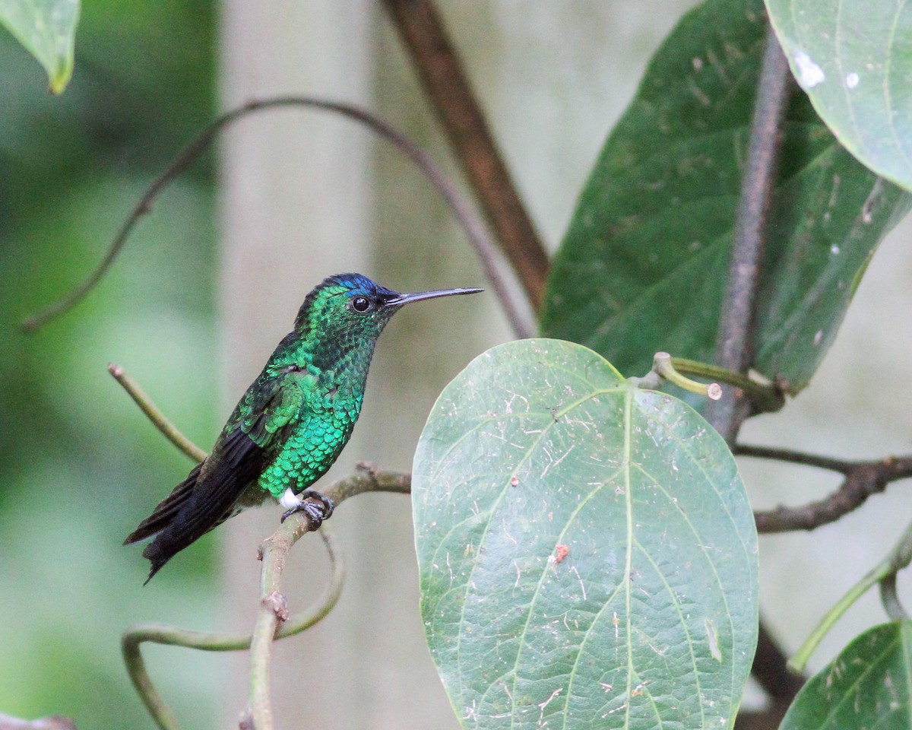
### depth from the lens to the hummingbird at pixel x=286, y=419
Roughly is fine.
around 29 cm

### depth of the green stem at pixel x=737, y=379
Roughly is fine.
around 28 cm

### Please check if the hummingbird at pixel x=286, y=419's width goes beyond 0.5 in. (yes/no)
yes

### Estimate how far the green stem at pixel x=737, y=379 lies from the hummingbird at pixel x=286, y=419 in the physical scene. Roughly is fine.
around 9 cm

